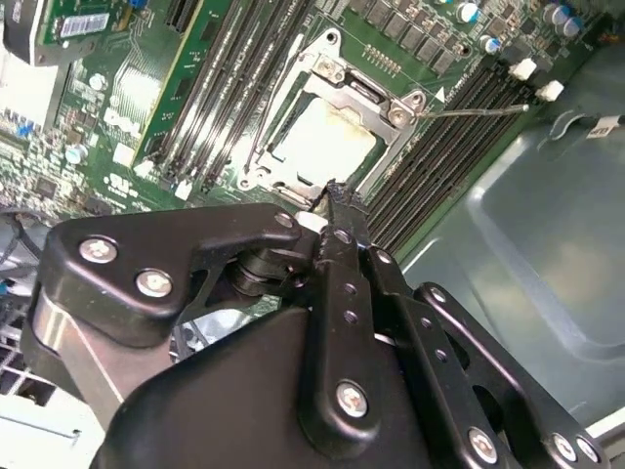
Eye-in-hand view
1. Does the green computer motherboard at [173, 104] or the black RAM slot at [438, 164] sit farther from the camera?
the black RAM slot
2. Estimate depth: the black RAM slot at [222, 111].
20.9 cm
